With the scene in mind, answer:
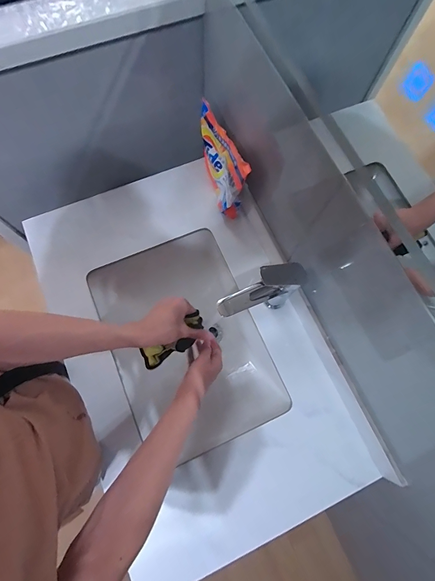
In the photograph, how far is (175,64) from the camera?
0.610 metres

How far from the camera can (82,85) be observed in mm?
565

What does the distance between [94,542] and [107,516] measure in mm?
29

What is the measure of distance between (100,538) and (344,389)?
0.486 metres

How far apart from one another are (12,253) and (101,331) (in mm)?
1319

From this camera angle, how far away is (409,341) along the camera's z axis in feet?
2.173

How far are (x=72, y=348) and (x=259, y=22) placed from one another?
2.337 ft

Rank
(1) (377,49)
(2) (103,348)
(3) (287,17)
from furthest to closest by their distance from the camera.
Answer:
(1) (377,49), (3) (287,17), (2) (103,348)

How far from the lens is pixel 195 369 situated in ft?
1.841

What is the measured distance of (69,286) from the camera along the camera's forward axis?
2.425 feet

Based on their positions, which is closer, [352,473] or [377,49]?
[352,473]

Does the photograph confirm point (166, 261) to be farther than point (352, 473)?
Yes

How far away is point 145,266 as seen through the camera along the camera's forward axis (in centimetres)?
70.8

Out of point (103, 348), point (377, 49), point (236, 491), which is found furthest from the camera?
point (377, 49)

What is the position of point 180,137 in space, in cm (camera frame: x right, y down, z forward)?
(-9.5, -39.4, 78.6)

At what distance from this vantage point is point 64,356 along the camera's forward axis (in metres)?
0.451

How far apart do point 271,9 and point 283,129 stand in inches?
9.34

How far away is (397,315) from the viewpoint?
685 millimetres

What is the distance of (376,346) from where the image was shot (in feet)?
2.315

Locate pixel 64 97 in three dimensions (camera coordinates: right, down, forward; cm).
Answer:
(-28.6, -36.1, 57.1)

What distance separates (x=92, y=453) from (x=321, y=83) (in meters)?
1.045

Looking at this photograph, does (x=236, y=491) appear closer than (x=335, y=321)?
Yes

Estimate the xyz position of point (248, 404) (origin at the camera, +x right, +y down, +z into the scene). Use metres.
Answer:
(0.064, 0.240, 0.642)
